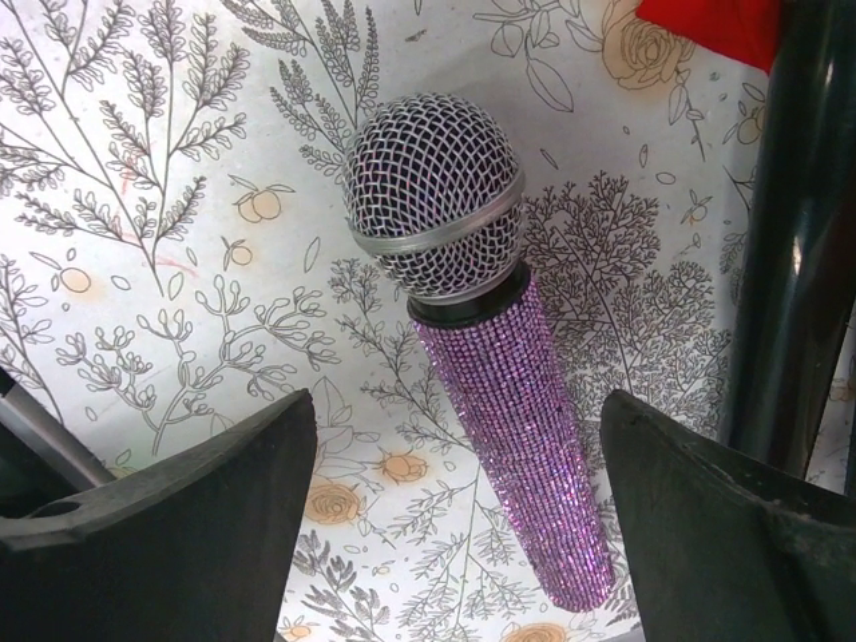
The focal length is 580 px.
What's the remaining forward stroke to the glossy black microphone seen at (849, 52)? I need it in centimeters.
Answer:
6.4 centimeters or so.
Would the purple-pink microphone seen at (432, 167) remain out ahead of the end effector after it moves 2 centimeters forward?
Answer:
Yep
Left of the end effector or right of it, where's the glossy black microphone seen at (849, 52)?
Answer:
The answer is right.
